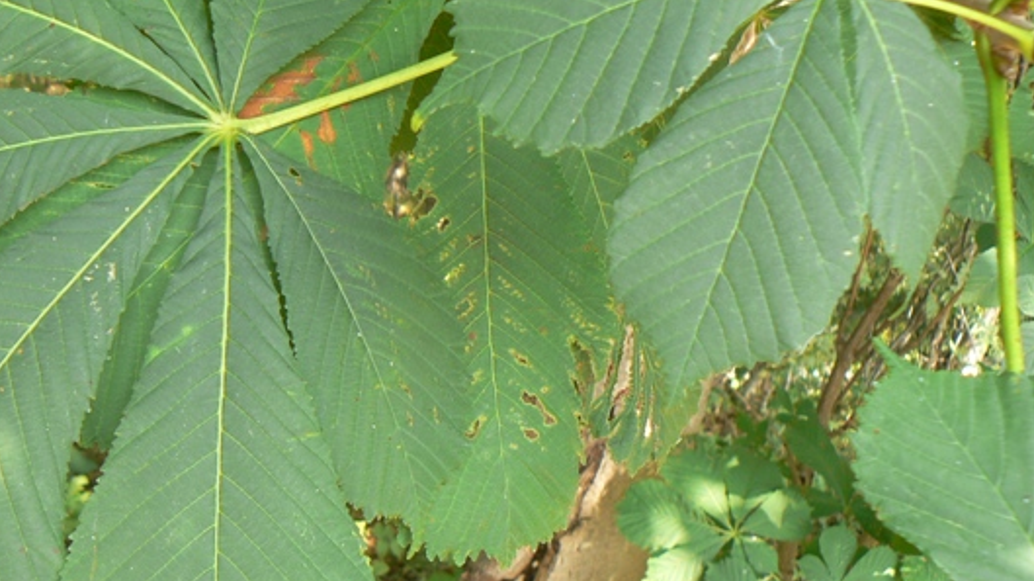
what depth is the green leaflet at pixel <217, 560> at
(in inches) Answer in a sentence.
The depth at the green leaflet at pixel <217, 560> is 16.7 inches.

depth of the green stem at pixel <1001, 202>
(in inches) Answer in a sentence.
Relative to the camera, the green stem at pixel <1001, 202> sits at a depth of 15.1 inches.

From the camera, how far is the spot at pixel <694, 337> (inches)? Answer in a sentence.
The camera sees the spot at pixel <694, 337> at a depth of 14.6 inches.

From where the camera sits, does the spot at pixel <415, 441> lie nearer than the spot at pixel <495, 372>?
yes

